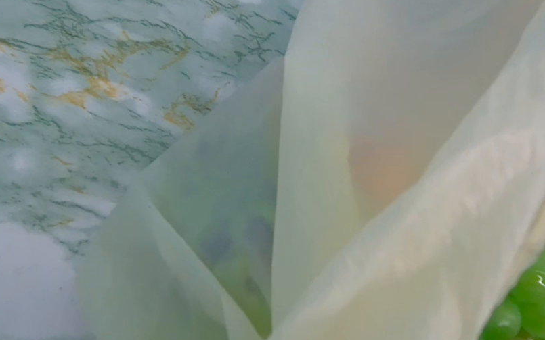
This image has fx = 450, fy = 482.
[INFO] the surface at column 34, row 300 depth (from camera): 15 cm
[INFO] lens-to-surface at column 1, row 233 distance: 16 cm
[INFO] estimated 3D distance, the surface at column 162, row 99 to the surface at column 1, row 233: 8 cm
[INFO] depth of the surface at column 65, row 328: 15 cm
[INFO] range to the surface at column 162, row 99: 20 cm
